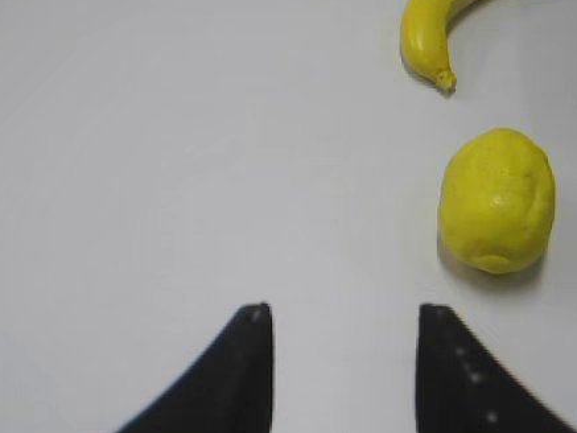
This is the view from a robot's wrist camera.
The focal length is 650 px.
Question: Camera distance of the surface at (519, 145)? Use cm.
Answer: The depth is 33.0 centimetres.

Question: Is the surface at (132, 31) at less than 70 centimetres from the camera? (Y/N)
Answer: Y

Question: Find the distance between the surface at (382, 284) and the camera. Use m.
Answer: Close to 0.358 metres.

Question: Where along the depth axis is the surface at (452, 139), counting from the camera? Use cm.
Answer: Roughly 40.9 centimetres.

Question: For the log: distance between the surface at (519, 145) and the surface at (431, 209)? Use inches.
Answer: roughly 2.8 inches

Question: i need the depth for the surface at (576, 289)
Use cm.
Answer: 34.0 centimetres, roughly.

